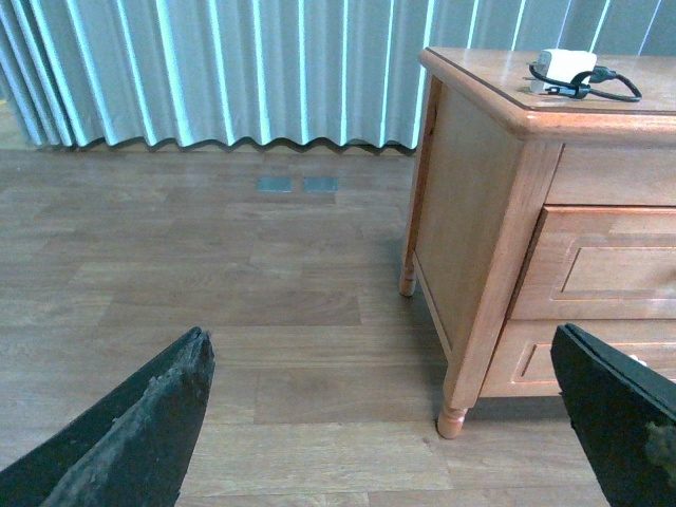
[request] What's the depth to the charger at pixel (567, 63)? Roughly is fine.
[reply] 431 millimetres
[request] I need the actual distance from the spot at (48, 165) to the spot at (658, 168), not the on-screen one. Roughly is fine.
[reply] 2004 millimetres
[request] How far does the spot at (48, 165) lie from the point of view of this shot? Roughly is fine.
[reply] 1704 millimetres
